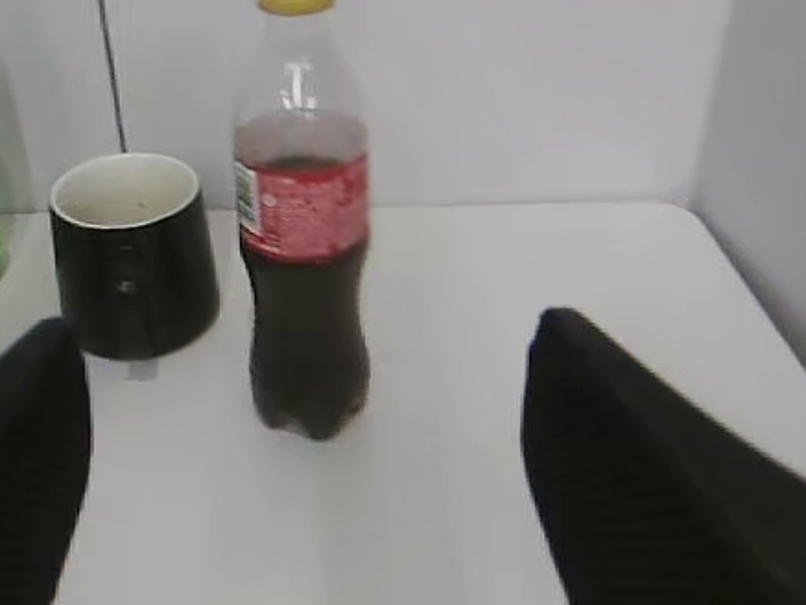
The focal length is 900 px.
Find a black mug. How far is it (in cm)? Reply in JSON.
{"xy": [133, 249], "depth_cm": 45.5}
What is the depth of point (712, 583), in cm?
7.3
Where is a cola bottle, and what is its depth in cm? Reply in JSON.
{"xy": [301, 139], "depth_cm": 35.8}
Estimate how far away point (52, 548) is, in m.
0.106
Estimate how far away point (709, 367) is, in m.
0.465
